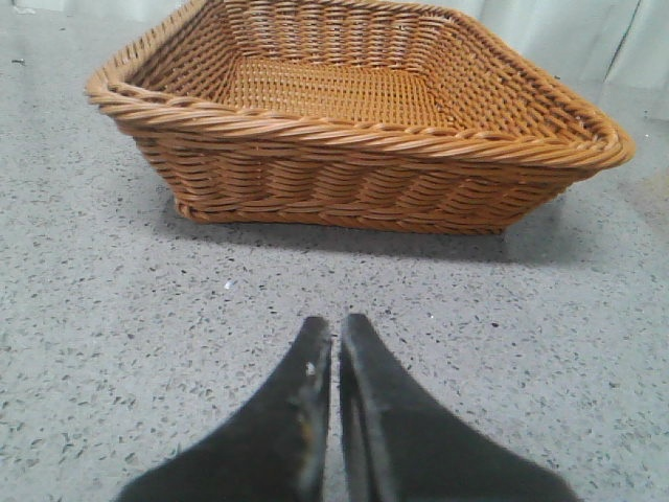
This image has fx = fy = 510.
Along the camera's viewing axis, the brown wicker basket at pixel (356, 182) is 235mm out.
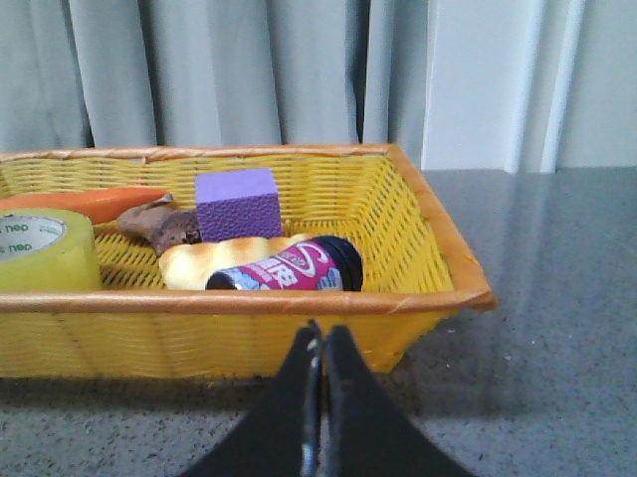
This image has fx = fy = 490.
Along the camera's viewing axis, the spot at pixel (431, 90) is 621mm out.
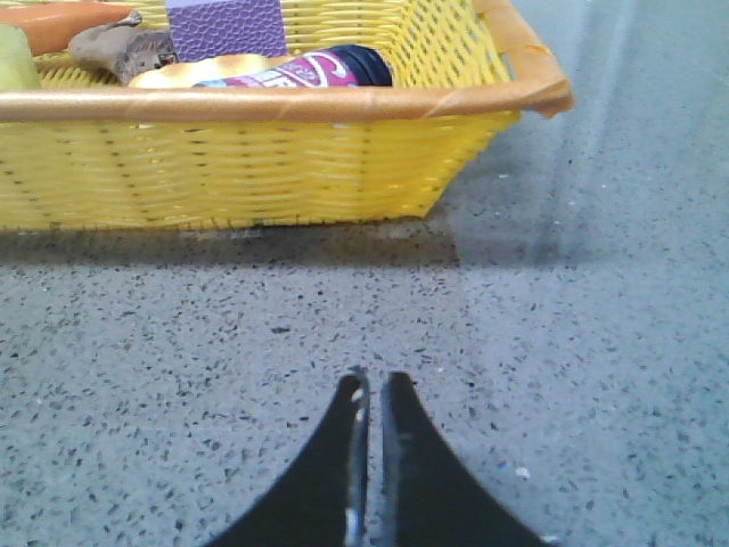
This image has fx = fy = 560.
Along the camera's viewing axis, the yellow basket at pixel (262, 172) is 190mm out.
